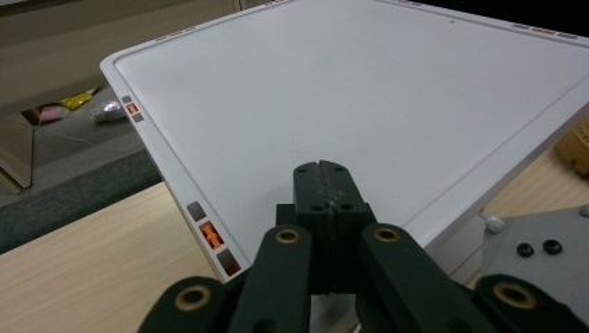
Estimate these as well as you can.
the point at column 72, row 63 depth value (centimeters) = 124.9
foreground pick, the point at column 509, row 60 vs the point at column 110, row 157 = point at column 509, row 60
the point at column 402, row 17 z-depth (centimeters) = 25.2
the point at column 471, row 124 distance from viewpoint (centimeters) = 14.2
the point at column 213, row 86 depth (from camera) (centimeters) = 19.8
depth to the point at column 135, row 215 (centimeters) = 34.0
